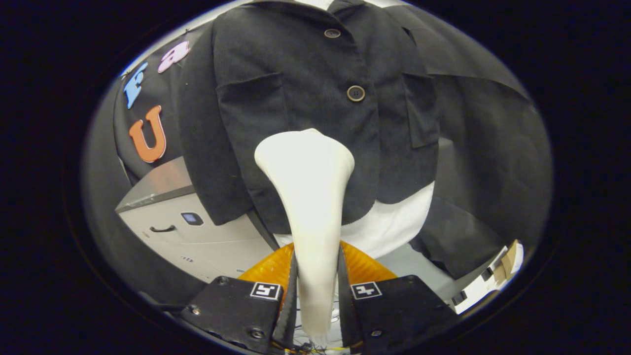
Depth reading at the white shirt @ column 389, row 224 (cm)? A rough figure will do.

The estimated depth of the white shirt @ column 389, row 224 from the camera is 26 centimetres.

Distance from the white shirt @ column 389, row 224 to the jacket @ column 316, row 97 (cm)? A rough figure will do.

Going straight from the jacket @ column 316, row 97 to the white shirt @ column 389, row 224 covers 26 centimetres.

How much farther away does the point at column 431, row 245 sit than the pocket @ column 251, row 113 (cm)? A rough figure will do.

The depth offset of the point at column 431, row 245 relative to the pocket @ column 251, row 113 is 60 centimetres.

